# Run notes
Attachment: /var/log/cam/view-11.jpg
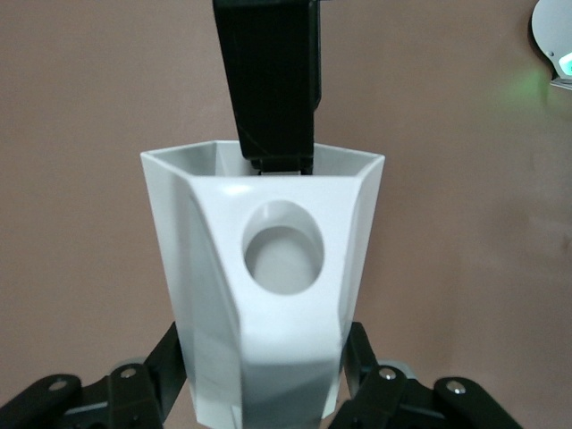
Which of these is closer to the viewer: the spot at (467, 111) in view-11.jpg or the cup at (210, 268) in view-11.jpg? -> The cup at (210, 268) in view-11.jpg
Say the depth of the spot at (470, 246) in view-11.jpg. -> 0.54 meters
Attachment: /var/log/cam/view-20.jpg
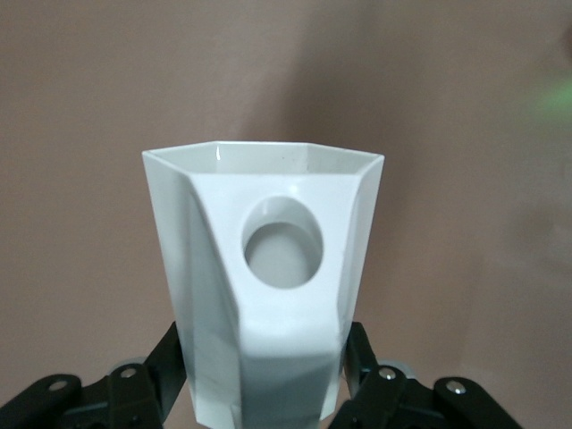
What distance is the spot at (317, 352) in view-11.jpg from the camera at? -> 0.11 meters
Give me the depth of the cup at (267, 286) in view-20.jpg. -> 0.11 meters
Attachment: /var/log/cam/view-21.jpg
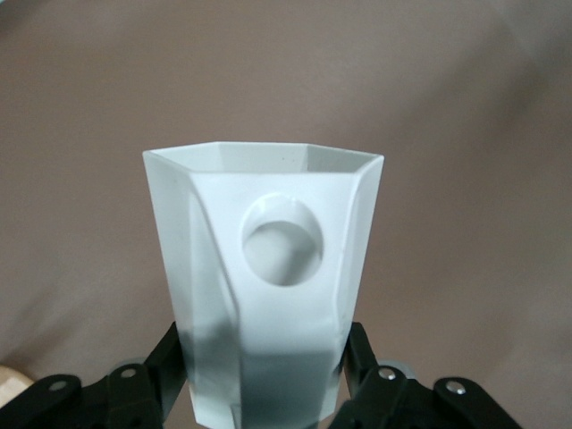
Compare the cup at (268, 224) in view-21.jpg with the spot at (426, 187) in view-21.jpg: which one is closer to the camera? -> The cup at (268, 224) in view-21.jpg
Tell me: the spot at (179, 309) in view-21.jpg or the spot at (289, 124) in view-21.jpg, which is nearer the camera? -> The spot at (179, 309) in view-21.jpg
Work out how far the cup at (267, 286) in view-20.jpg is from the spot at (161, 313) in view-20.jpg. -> 0.40 meters
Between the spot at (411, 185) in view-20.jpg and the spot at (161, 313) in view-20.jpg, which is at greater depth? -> The spot at (411, 185) in view-20.jpg
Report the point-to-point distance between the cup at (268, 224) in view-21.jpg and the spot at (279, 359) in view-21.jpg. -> 0.05 meters
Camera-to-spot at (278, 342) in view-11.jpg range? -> 0.10 meters
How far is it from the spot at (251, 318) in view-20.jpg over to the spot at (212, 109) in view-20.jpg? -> 0.43 meters
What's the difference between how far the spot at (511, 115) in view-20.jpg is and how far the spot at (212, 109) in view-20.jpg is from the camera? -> 0.08 meters
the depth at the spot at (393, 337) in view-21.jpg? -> 0.53 meters
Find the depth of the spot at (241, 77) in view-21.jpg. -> 0.48 meters
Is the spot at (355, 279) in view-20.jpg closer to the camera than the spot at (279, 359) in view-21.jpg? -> No
